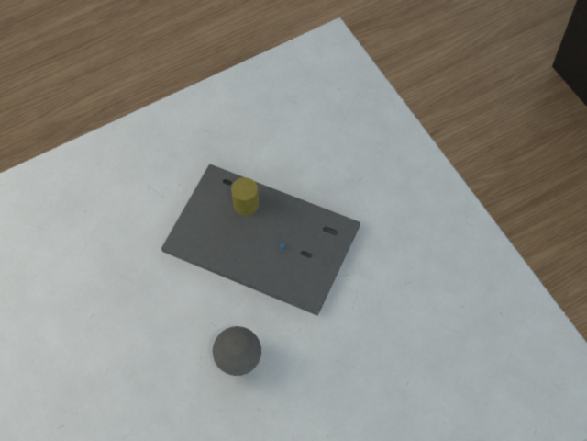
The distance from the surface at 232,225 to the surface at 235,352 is 19 cm.
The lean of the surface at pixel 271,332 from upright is 90 deg.
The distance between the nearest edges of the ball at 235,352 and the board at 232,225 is 6 cm.
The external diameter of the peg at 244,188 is 3 cm.
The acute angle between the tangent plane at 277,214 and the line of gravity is 90 deg.
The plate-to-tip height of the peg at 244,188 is 4 cm.
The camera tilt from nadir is 28 deg.
